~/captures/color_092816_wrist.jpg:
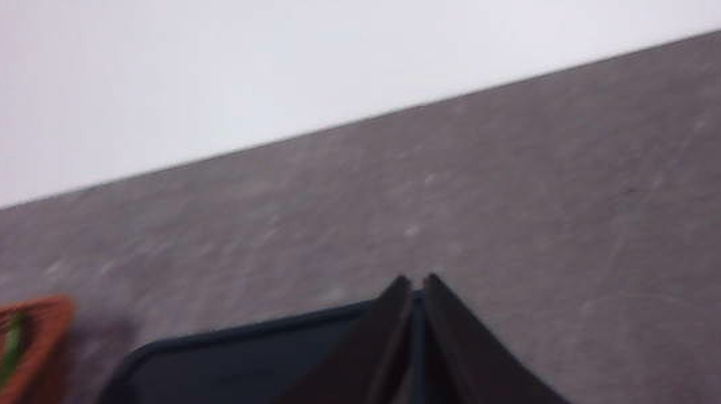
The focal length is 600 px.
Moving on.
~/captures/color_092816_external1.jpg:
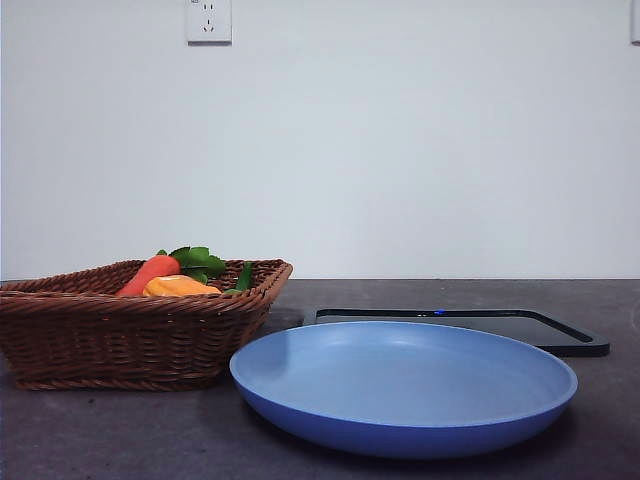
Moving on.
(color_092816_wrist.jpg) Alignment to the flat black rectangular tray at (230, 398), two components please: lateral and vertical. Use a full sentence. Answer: To aim the arm at the flat black rectangular tray at (230, 398), jog it 4.9 inches left and 9.4 inches down.
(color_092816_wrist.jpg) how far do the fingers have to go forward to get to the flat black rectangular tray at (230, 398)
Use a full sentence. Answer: The remaining forward travel before the fingers are even with the flat black rectangular tray at (230, 398) is 8.7 inches.
